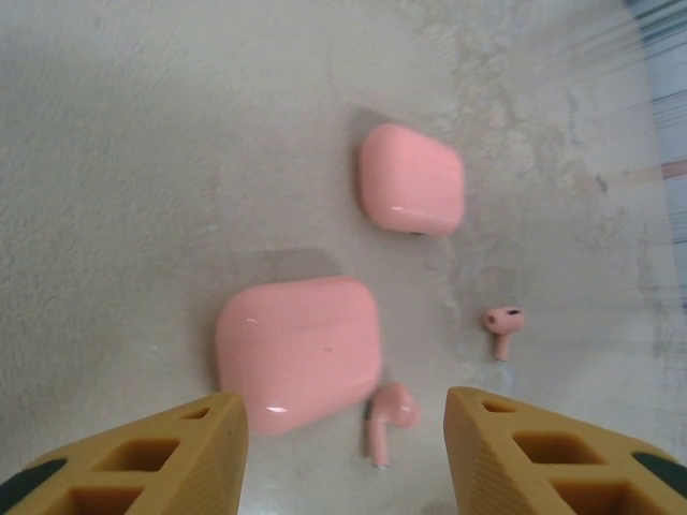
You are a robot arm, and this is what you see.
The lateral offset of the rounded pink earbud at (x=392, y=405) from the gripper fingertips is 1.9 cm to the right.
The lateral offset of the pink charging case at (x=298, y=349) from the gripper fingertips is 1.3 cm to the left.
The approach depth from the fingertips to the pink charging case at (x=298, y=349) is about 3.0 cm.
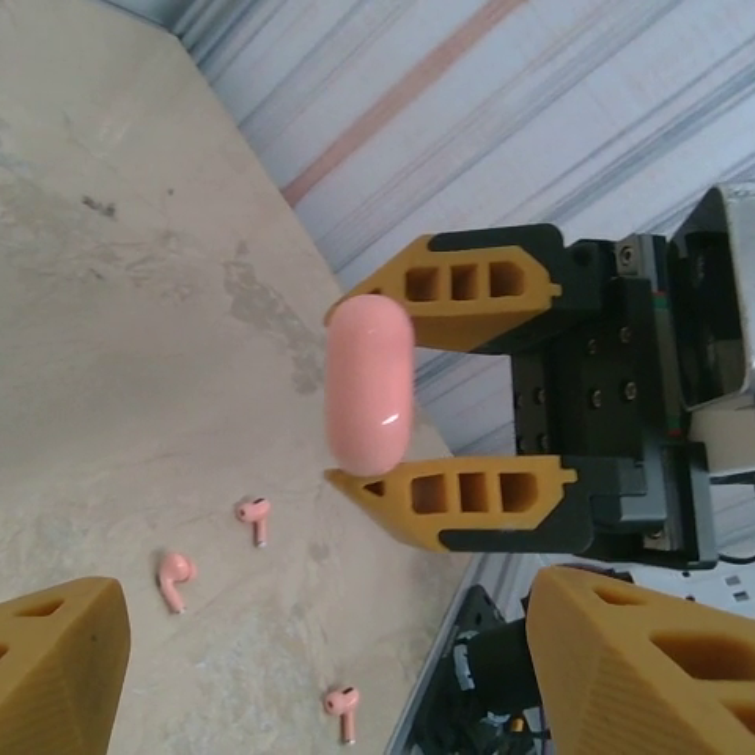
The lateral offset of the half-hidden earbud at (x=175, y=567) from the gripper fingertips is 8.0 cm to the left.
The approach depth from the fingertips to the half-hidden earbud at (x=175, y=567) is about 18.6 cm.
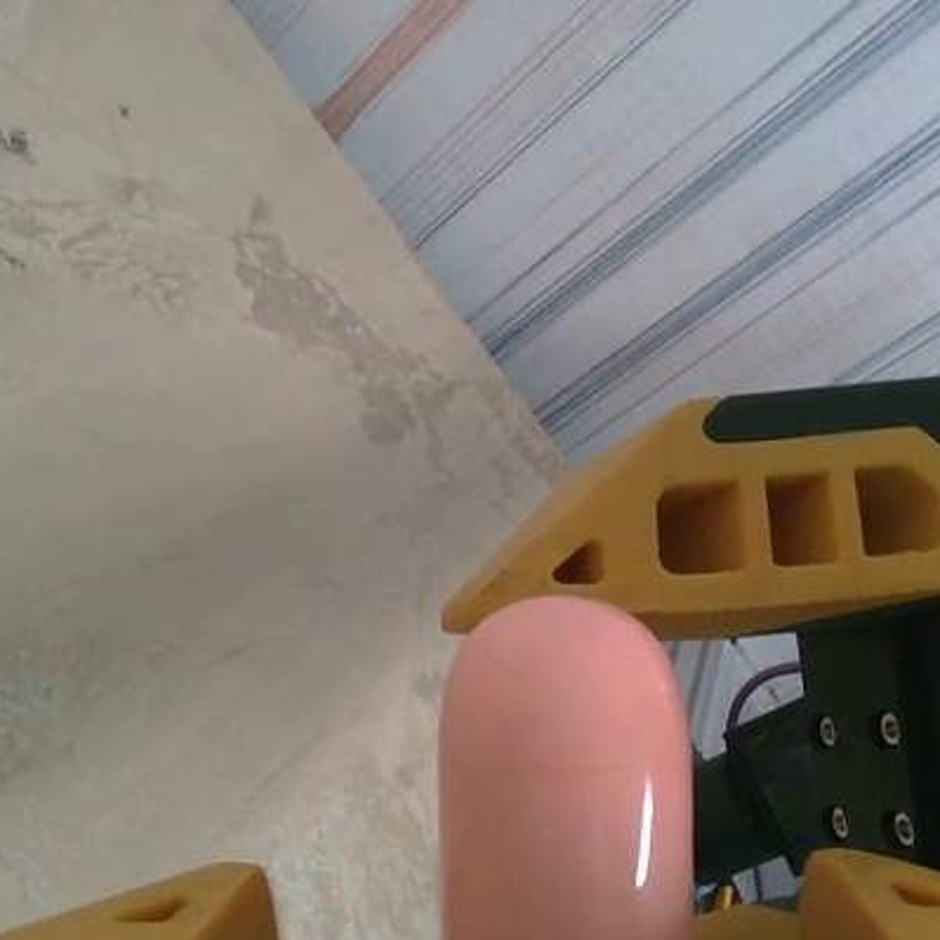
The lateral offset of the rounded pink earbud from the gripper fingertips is 0.3 cm to the right.
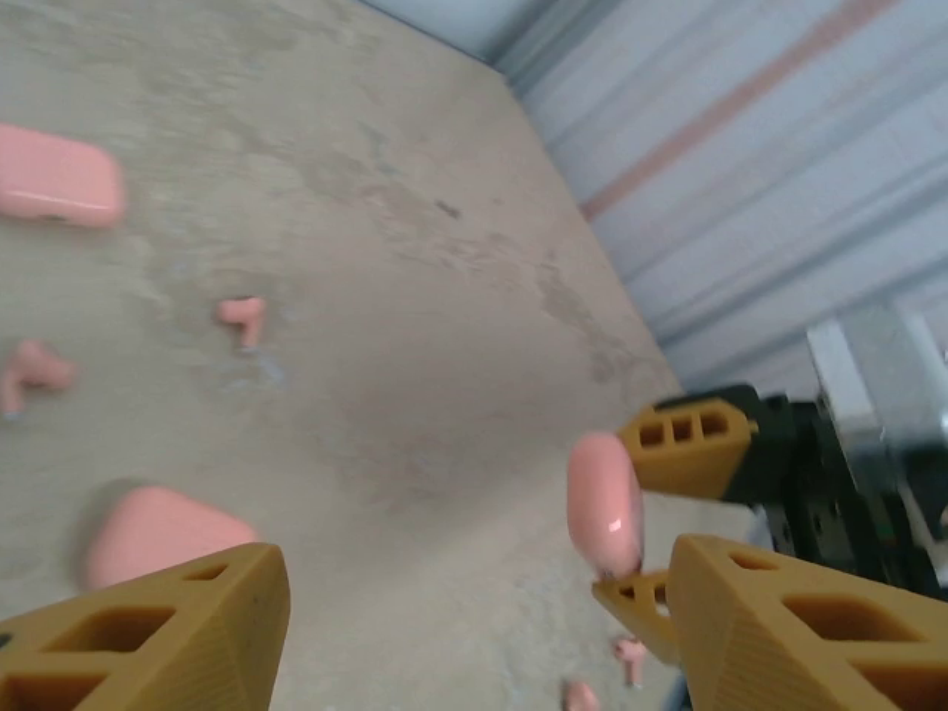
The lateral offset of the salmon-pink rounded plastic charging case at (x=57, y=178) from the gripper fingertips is 18.7 cm to the left.
